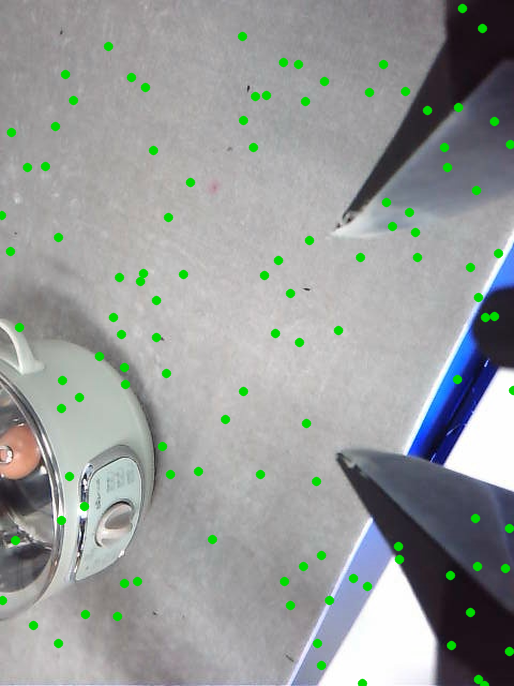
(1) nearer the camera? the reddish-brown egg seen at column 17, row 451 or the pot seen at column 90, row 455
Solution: the pot
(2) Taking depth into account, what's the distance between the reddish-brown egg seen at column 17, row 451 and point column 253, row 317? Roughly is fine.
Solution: 11 inches
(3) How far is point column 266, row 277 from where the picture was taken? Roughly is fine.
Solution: 17 inches
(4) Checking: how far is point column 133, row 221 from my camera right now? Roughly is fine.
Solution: 19 inches
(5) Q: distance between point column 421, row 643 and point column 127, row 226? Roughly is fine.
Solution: 18 inches
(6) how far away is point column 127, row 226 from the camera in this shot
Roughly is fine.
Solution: 19 inches
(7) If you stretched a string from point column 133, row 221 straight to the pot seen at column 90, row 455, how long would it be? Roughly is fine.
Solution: 9 inches
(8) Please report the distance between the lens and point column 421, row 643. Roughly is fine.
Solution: 16 inches
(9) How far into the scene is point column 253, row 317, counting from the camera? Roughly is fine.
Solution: 17 inches
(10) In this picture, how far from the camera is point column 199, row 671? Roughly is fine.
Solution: 20 inches
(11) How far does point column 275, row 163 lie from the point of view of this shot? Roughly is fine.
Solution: 16 inches
